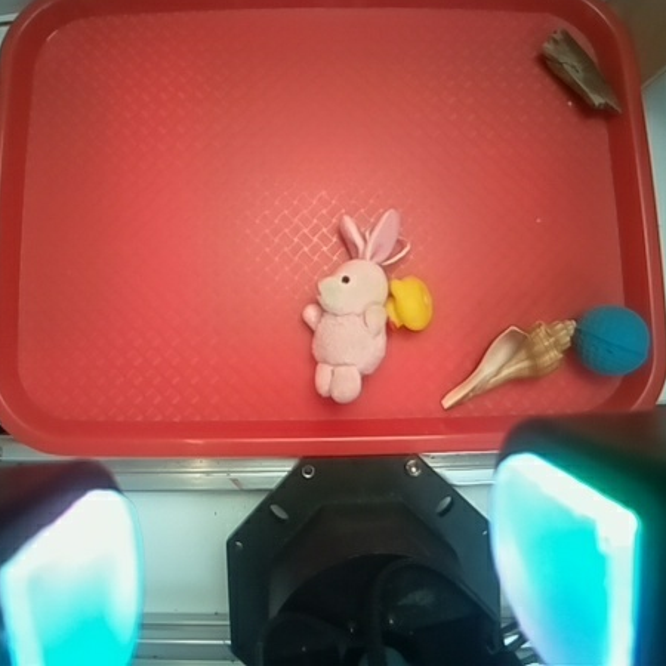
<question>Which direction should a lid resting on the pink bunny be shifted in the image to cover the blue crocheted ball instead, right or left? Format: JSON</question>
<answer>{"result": "right"}</answer>
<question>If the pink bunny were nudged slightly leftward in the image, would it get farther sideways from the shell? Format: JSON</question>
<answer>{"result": "yes"}</answer>
